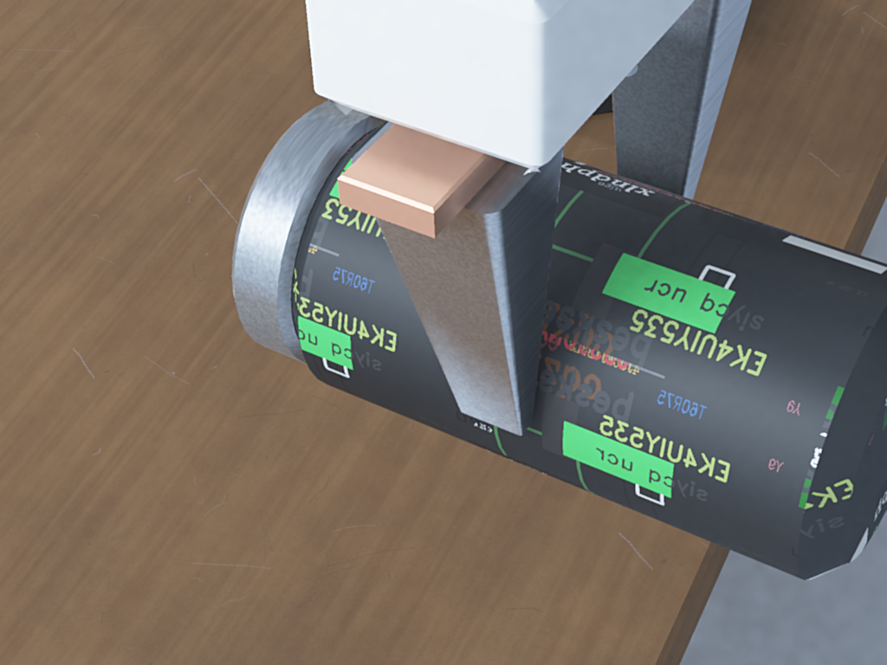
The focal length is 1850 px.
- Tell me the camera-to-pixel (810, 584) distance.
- It's 143.3 centimeters away.
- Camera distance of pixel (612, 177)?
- About 37.0 centimeters from the camera.
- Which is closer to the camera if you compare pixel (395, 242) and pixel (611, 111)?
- Pixel (395, 242) is the nearer one.
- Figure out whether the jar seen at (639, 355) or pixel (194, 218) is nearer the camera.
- Pretty sure it's the jar seen at (639, 355).
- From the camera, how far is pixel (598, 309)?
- 34.5 centimeters, roughly.
